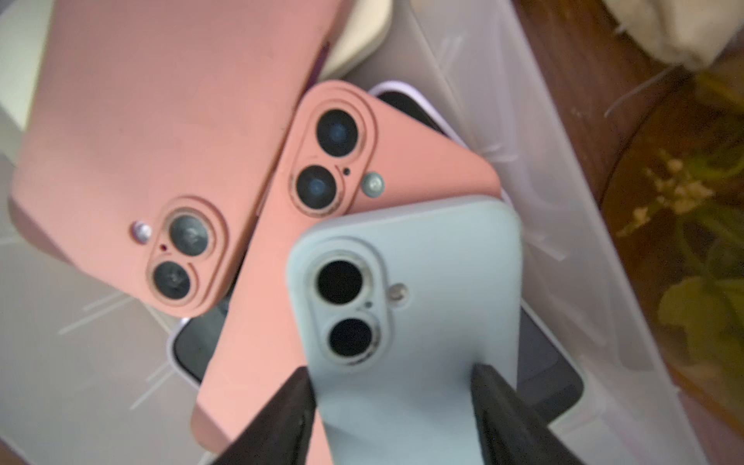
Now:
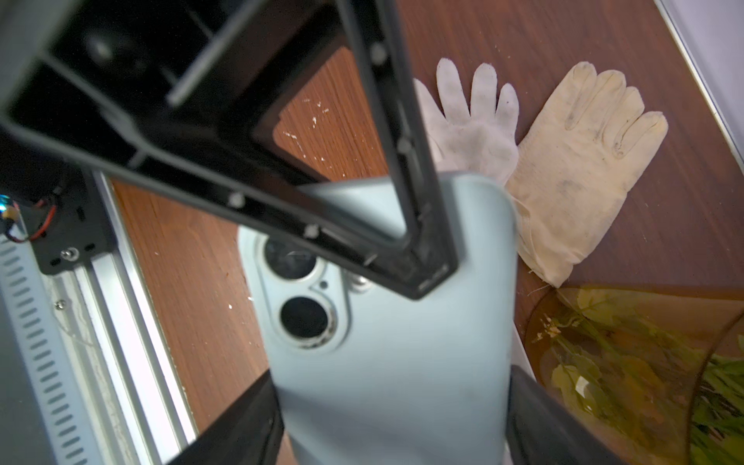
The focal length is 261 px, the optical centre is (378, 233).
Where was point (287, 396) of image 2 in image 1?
moved
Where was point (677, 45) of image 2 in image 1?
out of view
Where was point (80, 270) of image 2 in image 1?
out of view
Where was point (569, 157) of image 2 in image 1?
out of view
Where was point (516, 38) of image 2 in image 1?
out of view
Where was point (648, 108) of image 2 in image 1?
out of view
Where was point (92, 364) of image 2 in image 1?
out of view
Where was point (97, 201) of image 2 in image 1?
out of view
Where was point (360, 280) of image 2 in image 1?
moved
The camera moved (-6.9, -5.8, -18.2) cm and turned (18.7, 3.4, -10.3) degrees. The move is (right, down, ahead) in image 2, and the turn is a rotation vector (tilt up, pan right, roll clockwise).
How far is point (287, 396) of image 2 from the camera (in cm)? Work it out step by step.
Same point in image 1: it moved, so can't triangulate
Estimated depth ≈ 8.1 cm
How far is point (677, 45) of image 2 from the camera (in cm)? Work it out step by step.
Same point in image 1: out of view, so can't triangulate
Estimated depth ≈ 35.1 cm
